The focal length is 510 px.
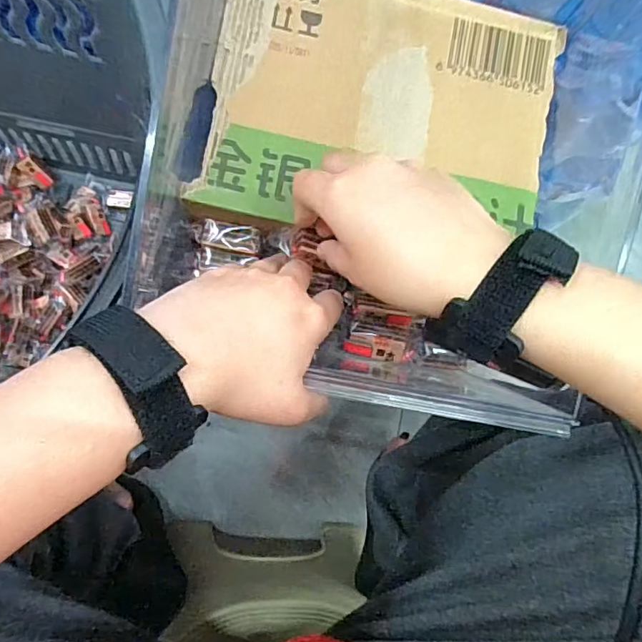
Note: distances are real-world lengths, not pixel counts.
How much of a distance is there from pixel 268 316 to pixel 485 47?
26.0 centimetres

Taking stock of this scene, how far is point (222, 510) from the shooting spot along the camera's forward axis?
25.87 inches

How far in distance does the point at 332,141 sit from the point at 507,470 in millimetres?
253

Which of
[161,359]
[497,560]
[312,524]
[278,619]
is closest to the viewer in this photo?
[161,359]

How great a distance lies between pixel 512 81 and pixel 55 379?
13.41 inches

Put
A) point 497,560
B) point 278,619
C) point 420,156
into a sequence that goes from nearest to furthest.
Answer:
1. point 497,560
2. point 420,156
3. point 278,619

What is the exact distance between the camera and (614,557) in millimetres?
251

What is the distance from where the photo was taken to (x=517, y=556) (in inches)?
11.36

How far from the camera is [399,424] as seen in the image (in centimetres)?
73.4

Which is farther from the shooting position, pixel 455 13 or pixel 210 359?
pixel 455 13

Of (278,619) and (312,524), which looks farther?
(312,524)

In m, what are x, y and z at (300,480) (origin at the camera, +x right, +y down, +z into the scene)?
(-0.030, 0.223, 0.690)

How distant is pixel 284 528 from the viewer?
675 millimetres

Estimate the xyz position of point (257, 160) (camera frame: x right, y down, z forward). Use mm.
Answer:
(-41, -99, 324)

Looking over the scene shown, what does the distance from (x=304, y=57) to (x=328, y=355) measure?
0.19 m

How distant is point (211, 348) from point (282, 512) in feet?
1.78

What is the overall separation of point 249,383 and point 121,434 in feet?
0.19

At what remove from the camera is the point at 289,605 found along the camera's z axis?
452 millimetres

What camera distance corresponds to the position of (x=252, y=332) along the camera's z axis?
8.66 inches

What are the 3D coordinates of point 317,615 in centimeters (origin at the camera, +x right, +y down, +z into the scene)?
(-0.4, 27.3, 44.9)

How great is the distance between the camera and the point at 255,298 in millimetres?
231

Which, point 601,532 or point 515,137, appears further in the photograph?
point 515,137

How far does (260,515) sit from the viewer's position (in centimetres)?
66.9
